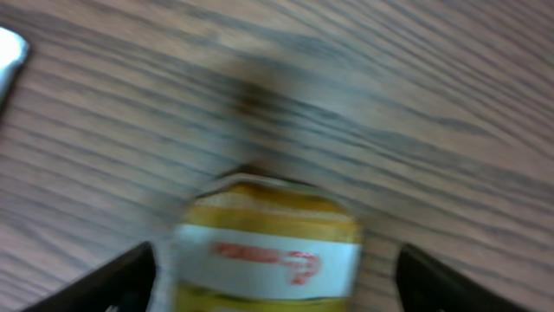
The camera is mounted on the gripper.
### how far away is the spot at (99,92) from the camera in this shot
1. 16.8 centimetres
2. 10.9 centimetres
2

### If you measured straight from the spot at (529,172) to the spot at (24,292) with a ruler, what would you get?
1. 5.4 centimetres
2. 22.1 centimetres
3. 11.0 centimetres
2

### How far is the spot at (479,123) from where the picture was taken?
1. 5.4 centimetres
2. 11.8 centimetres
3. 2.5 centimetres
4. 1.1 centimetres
2

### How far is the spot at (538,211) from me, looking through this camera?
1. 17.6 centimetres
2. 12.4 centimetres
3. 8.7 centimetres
2

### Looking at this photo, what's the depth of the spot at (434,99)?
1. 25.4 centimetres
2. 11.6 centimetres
2

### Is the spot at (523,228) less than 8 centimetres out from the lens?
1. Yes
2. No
2

